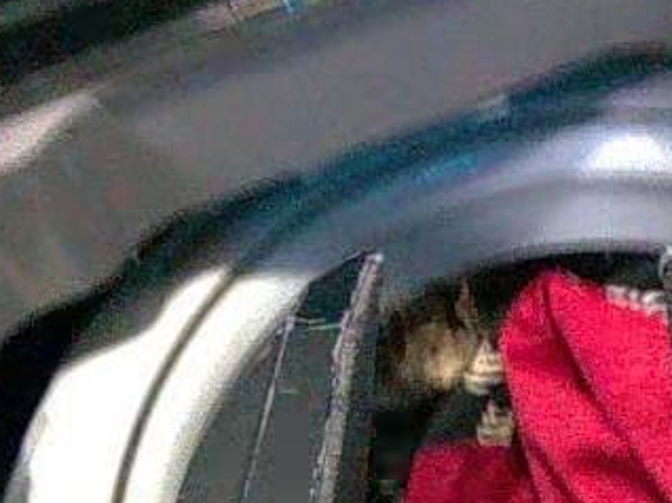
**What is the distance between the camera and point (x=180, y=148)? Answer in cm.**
33.1

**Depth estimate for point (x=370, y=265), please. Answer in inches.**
4.0

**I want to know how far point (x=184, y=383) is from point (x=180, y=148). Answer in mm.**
112

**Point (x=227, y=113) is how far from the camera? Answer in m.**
0.327

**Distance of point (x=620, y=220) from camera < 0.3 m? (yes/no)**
no

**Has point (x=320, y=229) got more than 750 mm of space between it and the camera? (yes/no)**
no

